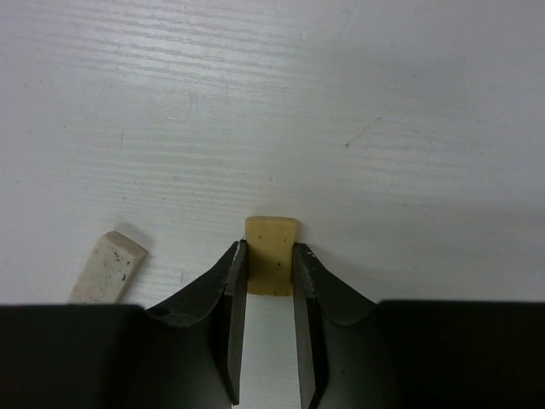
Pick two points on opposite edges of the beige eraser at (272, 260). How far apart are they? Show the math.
Real size ≈ 3.4 cm
Opposite edges: (272, 216), (272, 295)
Apparent size = 295 - 216 = 79 px
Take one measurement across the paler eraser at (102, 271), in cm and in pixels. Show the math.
Real size ≈ 2.0 cm
Opposite edges: (86, 262), (125, 285)
Apparent size = √((125 - 86)² + (285 - 262)²) = 45 px
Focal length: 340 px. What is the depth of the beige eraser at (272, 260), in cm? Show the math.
Distance from the camera = focal length · real size / apparent size = 340 · 3.4 / 79 = 14.6 cm
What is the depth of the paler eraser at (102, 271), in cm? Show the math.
Distance from the camera = focal length · real size / apparent size = 340 · 2.0 / 45 = 15.1 cm
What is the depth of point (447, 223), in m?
0.147
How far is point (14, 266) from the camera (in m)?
0.165
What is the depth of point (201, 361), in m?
0.060
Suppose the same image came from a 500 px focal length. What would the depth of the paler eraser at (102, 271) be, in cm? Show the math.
Distance from the camera = focal length · real size / apparent size = 500 · 2.0 / 45 = 22.2 cm
